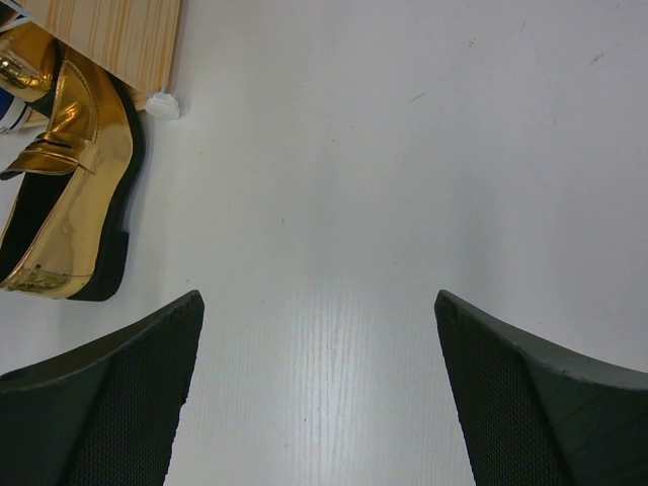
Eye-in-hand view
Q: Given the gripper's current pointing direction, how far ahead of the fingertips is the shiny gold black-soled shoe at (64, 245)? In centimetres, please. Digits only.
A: 16.3
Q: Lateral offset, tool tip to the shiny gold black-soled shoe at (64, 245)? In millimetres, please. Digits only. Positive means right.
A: -243
